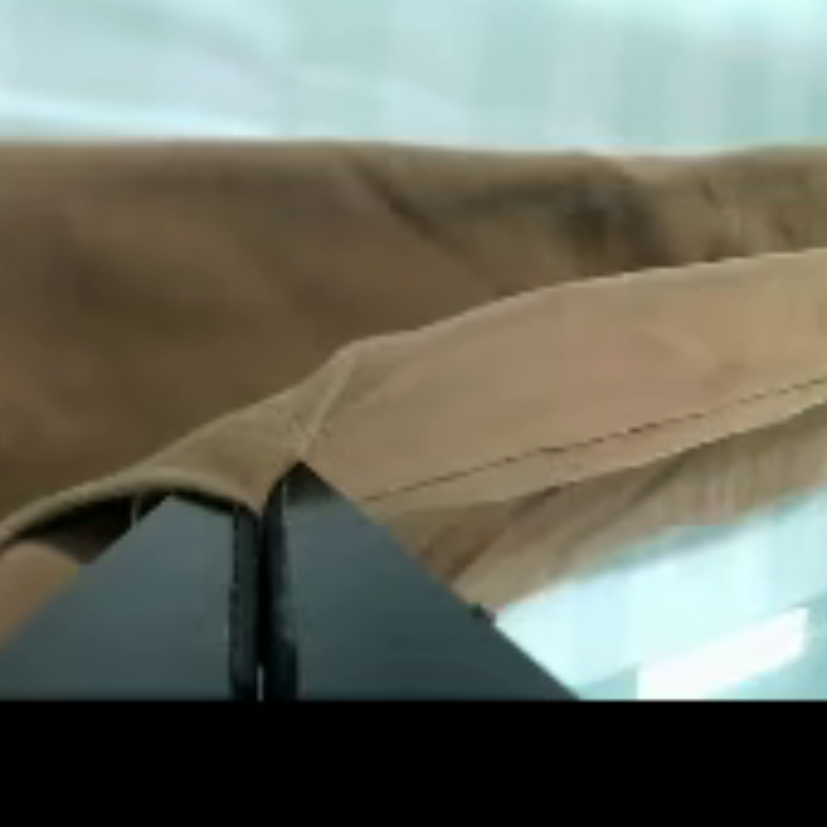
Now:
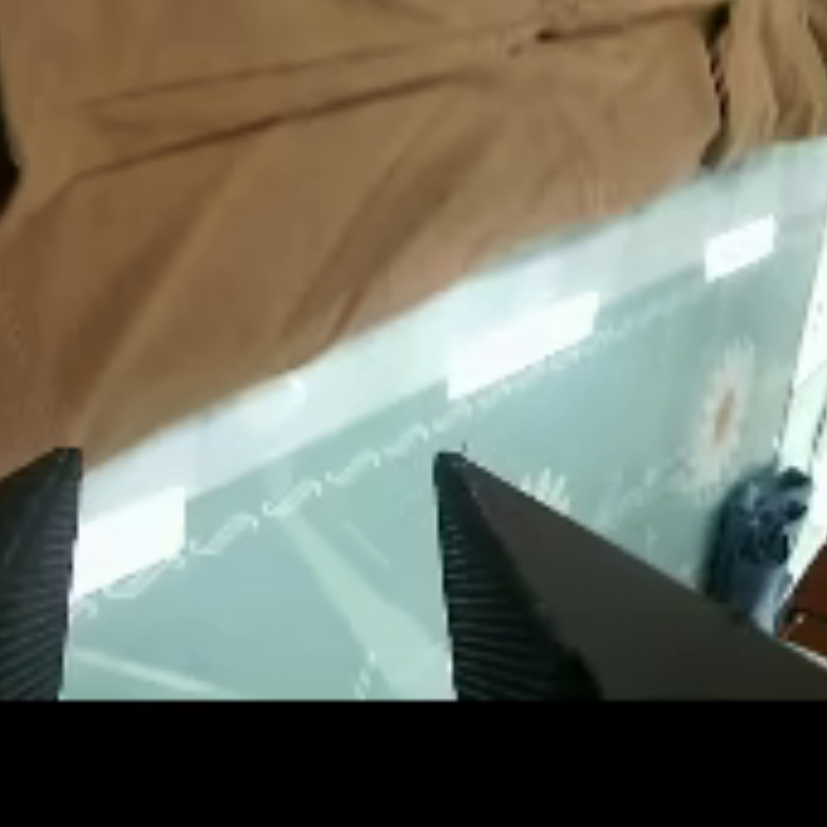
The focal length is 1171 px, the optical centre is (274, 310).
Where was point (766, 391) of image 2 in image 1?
out of view
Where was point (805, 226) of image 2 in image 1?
out of view
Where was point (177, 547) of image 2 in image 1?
out of view
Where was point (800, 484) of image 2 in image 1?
out of view
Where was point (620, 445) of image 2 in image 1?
out of view
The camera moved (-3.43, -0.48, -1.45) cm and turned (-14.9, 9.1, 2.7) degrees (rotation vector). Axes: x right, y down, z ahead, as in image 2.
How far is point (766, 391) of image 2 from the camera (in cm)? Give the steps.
Same point in image 1: out of view, so can't triangulate
Estimated depth ~ 87.3 cm
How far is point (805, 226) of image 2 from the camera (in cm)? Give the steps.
Same point in image 1: out of view, so can't triangulate
Estimated depth ~ 84.4 cm
